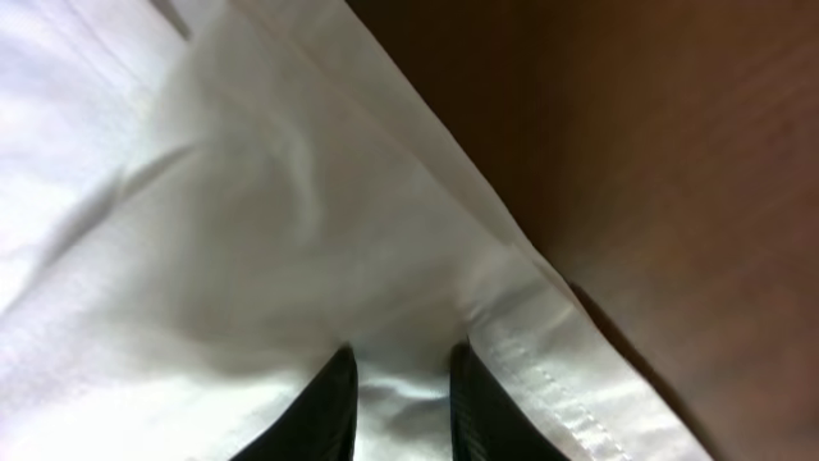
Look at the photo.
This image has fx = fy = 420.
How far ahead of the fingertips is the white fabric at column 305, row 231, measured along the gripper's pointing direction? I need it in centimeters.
0.9 cm
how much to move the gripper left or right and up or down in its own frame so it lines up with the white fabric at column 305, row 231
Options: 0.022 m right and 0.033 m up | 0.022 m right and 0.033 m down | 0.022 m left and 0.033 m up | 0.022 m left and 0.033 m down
0.022 m left and 0.033 m up
